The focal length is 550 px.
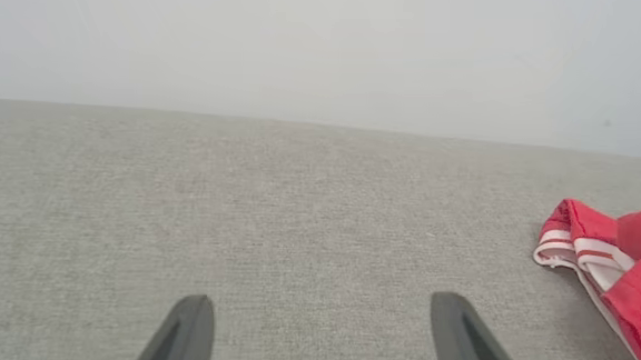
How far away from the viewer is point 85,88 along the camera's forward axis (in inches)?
23.35

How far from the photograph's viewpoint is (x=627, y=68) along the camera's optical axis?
67.3 cm

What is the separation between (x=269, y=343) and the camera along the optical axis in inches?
8.61

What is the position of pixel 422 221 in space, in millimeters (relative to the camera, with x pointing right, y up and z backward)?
(57, -23, -299)

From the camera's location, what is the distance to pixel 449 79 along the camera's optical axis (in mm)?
647

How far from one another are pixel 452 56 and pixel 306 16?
6.91 inches

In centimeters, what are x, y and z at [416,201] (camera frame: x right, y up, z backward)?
(5.7, -1.3, -31.7)

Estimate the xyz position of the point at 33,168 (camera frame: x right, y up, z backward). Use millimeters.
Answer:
(-167, 7, -320)

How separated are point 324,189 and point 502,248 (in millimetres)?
105

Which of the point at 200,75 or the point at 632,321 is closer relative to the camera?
the point at 632,321

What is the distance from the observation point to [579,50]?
651 mm

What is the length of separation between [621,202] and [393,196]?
0.482ft

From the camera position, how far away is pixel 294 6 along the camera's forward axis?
1.915 ft

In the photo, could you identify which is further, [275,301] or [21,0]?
[21,0]

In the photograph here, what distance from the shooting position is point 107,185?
30.9 centimetres

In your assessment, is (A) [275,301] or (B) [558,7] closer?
(A) [275,301]

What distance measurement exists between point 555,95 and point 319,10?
1.037 feet

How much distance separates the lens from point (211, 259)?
260mm

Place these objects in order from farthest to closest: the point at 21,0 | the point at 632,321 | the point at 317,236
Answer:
the point at 21,0 → the point at 317,236 → the point at 632,321

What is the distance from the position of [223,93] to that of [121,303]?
1.364 feet

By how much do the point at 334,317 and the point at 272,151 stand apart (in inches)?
6.00

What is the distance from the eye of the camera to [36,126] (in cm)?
36.7

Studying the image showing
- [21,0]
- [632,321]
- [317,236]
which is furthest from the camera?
[21,0]
